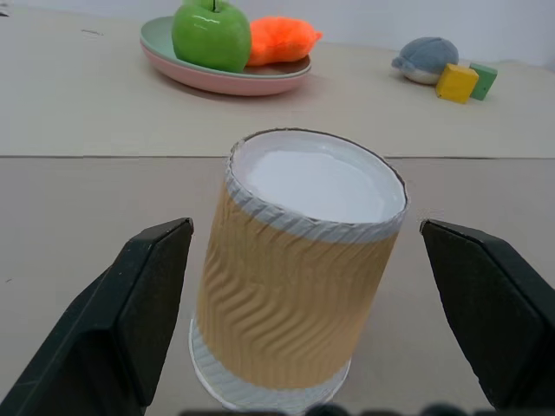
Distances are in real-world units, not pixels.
**Question:** How distant is pixel (329, 157) from pixel (192, 383)? Tell me briefly.
**Answer:** Approximately 0.099 metres.

**Question:** As seen in the photo, which lies farther from the camera: pixel (175, 39) or pixel (300, 368)? Tell me briefly.
**Answer:** Farther: pixel (175, 39)

**Question:** Distance from camera to pixel (101, 155) minus distance to pixel (90, 289): what is it? Answer in a sentence.
**Answer:** It's 0.174 metres deeper.

**Question:** For this image, determine the depth of pixel (192, 383). Tell me briefly.
**Answer:** Roughly 0.129 metres.

**Question:** Could you estimate how far pixel (329, 157) is from the camera? Tell me briefly.
**Answer:** Around 0.117 metres.

**Question:** What distance is pixel (458, 256) from the camera at? Tell me briefly.
**Answer:** Estimated at 0.084 metres.

**Question:** How much is the distance from pixel (458, 256) to pixel (101, 155)? Answer in a sentence.
**Answer:** They're about 0.234 metres apart.

**Question:** Pixel (300, 368) to pixel (175, 39), how far? Tell me briefly.
**Answer:** Estimated: 0.317 metres.

